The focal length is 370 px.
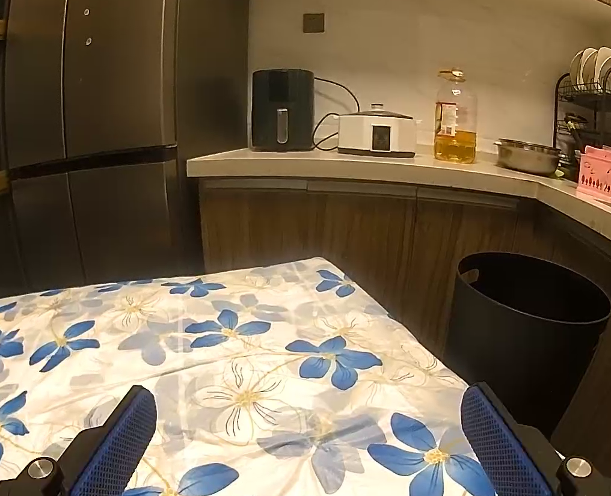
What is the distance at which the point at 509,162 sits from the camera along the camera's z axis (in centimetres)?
118.7

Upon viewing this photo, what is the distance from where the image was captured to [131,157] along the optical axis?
0.89 metres

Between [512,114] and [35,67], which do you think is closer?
[35,67]

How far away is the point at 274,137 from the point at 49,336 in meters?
0.98

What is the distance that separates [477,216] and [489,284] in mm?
470

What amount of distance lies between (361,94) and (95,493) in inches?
59.06

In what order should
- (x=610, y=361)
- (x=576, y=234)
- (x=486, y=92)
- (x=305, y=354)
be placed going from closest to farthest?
1. (x=305, y=354)
2. (x=610, y=361)
3. (x=576, y=234)
4. (x=486, y=92)

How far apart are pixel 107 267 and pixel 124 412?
1.08m

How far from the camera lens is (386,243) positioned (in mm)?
995

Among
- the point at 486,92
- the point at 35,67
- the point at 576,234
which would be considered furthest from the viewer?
the point at 486,92

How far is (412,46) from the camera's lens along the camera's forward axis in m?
1.29

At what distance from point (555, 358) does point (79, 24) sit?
1287 mm

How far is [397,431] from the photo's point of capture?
10.85 inches

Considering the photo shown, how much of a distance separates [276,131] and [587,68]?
1.15 metres

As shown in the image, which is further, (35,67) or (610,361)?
(35,67)

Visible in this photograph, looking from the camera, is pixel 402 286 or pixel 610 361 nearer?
pixel 610 361

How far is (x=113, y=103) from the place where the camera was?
849mm

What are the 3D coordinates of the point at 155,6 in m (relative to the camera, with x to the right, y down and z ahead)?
(-0.379, -0.633, 0.752)

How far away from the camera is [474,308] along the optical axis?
0.38 metres

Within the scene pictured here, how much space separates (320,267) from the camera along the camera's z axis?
2.126ft

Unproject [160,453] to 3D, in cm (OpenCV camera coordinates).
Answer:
(-11.3, 15.6, 24.0)

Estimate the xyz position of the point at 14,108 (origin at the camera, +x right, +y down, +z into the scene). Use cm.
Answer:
(-96.9, -50.3, 90.0)

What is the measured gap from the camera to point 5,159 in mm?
987
